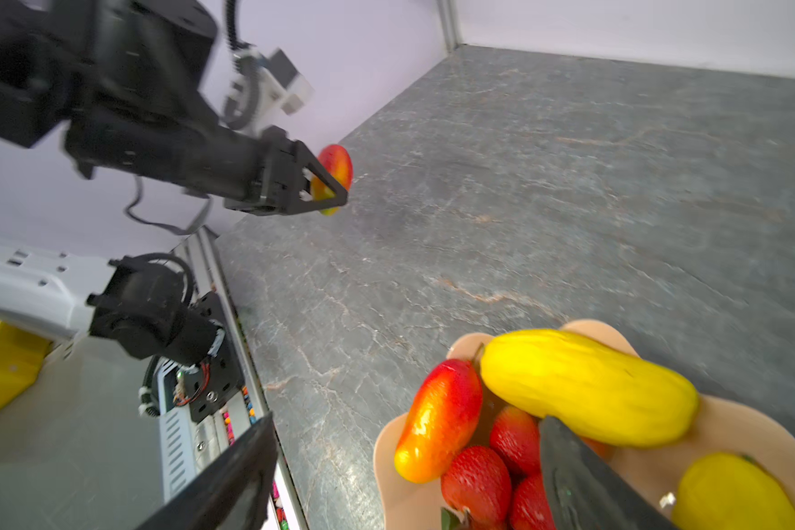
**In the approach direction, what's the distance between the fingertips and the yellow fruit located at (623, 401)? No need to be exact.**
0.06m in the pointing direction.

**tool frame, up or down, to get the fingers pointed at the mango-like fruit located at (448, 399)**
The gripper should go down.

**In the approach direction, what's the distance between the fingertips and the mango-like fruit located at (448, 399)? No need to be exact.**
0.08m in the pointing direction.

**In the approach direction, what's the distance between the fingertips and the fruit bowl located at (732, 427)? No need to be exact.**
0.05m in the pointing direction.

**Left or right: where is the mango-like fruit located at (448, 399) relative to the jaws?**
Should be right.

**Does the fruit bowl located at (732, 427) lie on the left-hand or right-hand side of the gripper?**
Right, judging by the image.

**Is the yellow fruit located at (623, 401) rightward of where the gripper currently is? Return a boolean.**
True

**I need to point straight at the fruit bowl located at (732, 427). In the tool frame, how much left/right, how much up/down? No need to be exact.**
It's 0.19m to the right and 0.07m down in the gripper's frame.

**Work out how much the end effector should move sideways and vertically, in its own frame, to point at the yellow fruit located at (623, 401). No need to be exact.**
Go 0.13m to the right and 0.06m down.

